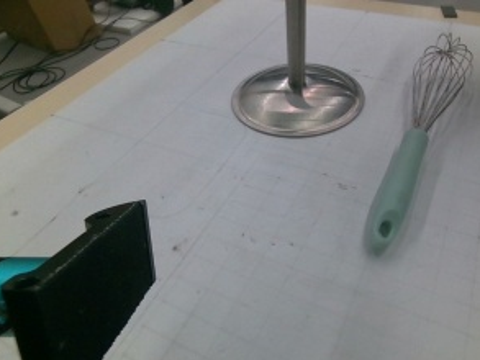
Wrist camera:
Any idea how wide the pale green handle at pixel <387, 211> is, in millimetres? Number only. 27
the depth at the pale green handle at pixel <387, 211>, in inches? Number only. 10.3
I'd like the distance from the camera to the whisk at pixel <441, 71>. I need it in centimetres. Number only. 43.8
